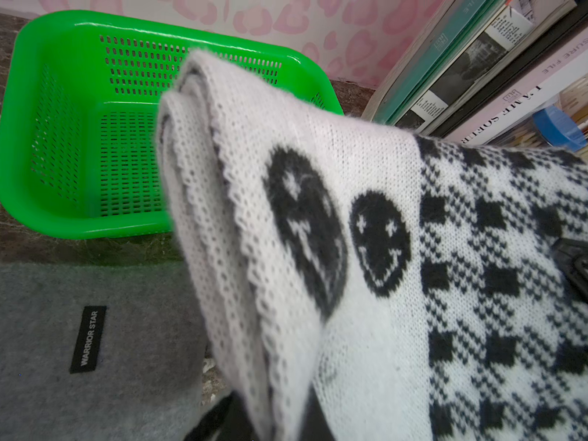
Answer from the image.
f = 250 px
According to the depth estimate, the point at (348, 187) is 5.4 inches from the camera.
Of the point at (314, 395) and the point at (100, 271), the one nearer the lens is the point at (314, 395).
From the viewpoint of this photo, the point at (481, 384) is 7.0 inches away.
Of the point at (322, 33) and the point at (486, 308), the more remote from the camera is the point at (322, 33).
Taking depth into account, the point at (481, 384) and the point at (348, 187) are 6.3 inches apart.
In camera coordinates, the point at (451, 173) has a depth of 6.7 inches.
